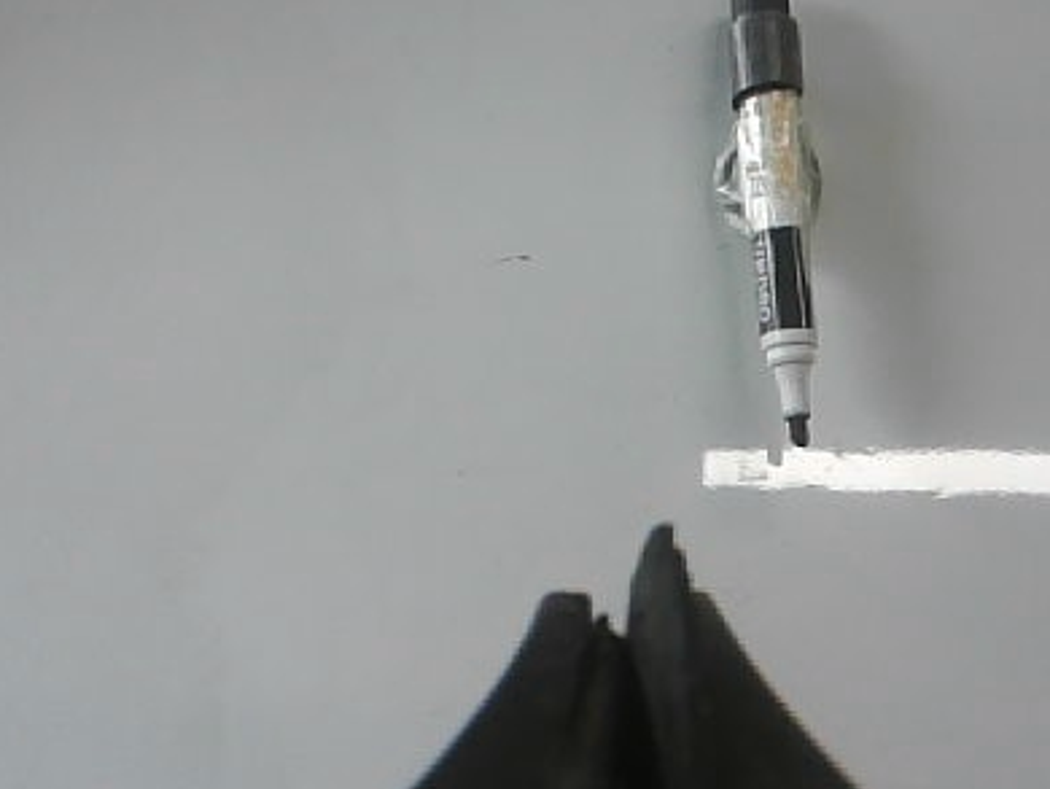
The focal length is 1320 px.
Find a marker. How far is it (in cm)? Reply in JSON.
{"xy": [765, 176], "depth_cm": 35.2}
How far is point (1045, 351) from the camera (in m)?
0.372
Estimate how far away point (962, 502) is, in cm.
36.5
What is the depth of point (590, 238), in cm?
37.4
